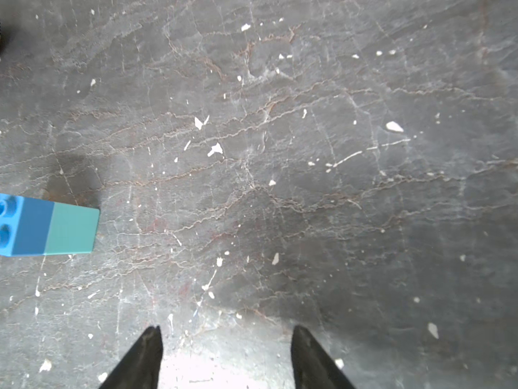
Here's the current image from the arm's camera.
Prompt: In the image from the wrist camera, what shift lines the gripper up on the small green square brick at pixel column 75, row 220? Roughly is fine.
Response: 108mm left, 0mm up

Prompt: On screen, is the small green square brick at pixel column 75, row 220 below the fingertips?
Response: No

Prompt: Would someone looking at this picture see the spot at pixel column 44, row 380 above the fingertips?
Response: No

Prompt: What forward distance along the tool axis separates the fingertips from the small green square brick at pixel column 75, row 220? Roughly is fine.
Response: Approximately 81mm

